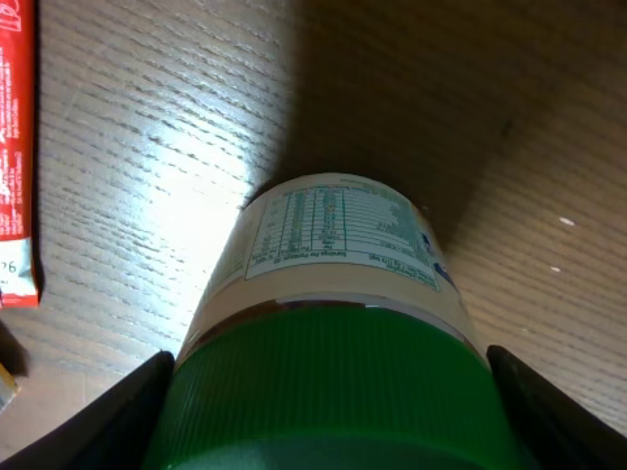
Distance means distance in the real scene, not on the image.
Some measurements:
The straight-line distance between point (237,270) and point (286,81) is 0.054 meters.
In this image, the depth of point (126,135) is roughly 0.121 meters.
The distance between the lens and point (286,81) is 0.112 meters.
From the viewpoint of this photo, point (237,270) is 0.089 meters away.
